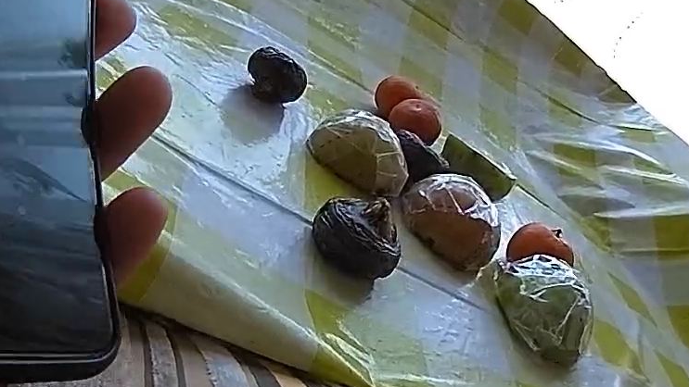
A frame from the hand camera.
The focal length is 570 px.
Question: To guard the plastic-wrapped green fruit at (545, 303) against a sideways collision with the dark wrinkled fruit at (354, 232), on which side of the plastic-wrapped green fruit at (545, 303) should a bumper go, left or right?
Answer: Left.

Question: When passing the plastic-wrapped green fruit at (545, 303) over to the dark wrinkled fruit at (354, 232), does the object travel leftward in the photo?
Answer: Yes.

